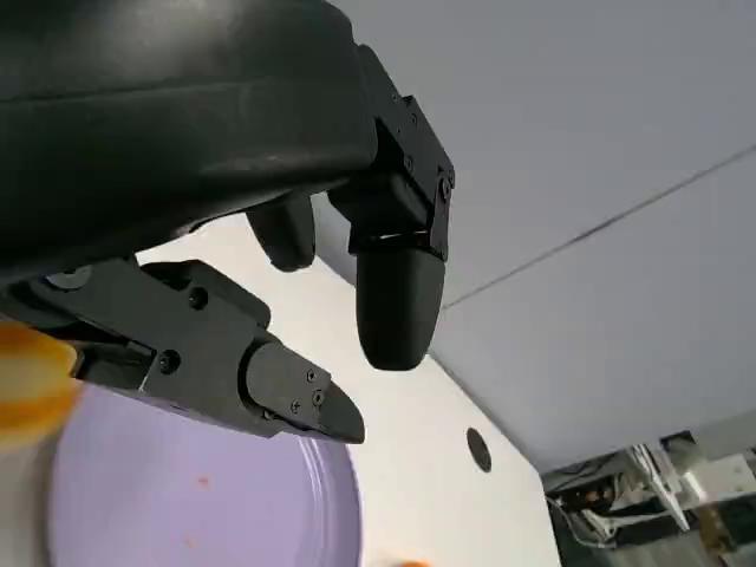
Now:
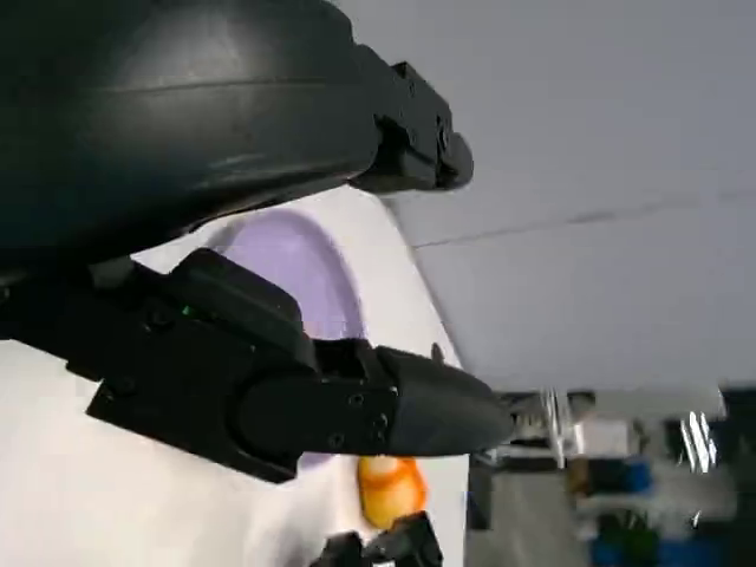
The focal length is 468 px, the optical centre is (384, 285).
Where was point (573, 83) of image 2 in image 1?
[528, 90]
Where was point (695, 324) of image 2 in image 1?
out of view
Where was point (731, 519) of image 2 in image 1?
out of view
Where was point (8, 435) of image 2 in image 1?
out of view
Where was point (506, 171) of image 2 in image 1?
[485, 209]
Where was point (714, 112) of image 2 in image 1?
[705, 77]
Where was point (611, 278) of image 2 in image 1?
[650, 301]
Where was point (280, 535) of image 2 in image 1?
out of view
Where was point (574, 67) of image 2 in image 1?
[524, 73]
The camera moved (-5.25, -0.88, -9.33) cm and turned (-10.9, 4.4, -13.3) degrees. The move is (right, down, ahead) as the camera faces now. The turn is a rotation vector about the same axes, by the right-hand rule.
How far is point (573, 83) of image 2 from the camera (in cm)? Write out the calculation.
Match in image 1: (528, 90)
Lens distortion: small
With the camera's turn undone = (528, 90) rotated by (10.9, -4.4, 13.3) degrees = (556, 22)
Shift in y = 22 - 83 = -61 px
Pixels from centre = 22 - 285 = -263 px
Depth = (focal length * move down - pixels from centre * move ahead) / shift = (468 * (-0.88) - (-263) * (-9.33)) / (-61) = (-411.84 - 2453.79) / (-61) = -2865.63 / (-61) = 47.0 cm
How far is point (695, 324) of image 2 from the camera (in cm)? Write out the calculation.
Match in image 1: out of view, so can't triangulate
Estimated depth ≈ 64.4 cm
